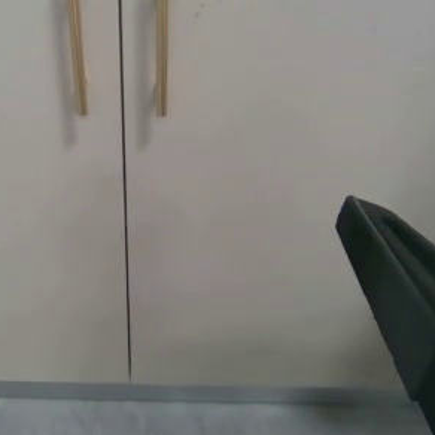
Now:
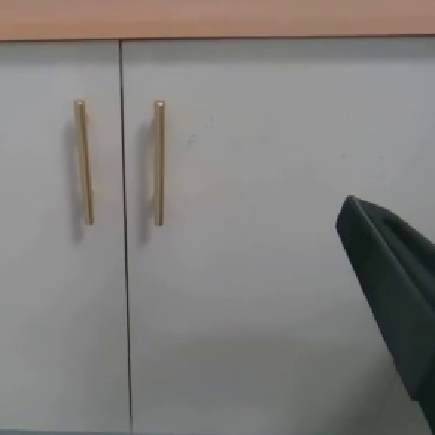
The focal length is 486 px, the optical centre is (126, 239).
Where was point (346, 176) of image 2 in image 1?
[377, 58]
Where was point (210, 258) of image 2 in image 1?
[220, 165]
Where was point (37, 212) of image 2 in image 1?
[24, 106]
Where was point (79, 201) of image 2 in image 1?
[71, 92]
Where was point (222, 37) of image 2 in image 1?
out of view
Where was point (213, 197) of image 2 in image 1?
[224, 85]
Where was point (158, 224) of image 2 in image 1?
[161, 113]
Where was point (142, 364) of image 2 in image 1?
[142, 299]
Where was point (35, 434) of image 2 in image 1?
[25, 389]
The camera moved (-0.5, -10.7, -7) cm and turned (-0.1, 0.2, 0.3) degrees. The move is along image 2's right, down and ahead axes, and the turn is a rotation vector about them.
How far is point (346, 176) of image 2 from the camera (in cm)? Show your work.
Match in image 1: (377, 58)
Lens distortion: small
Without the rotation = (377, 58) rotated by (0.1, -0.2, -0.3) degrees = (374, 56)
Disparity in y = 56 - 176 = -120 px
Pixels from centre = 56 - 239 = -183 px
Depth = (focal length * move down - pixels from centre * move ahead) / disparity = (486 * (-10.7) - (-183) * (-7)) / (-120) = (-5200.2 - 1281) / (-120) = -6481.2 / (-120) = 54.0 cm
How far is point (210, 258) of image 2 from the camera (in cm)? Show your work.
Match in image 1: (220, 165)
Lens distortion: small
Without the rotation = (220, 165) rotated by (0.1, -0.2, -0.3) degrees = (218, 164)
Disparity in y = 164 - 258 = -94 px
Pixels from centre = 164 - 239 = -75 px
Depth = (focal length * move down - pixels from centre * move ahead) / disparity = (486 * (-10.7) - (-75) * (-7)) / (-94) = (-5200.2 - 525) / (-94) = -5725.2 / (-94) = 60.9 cm
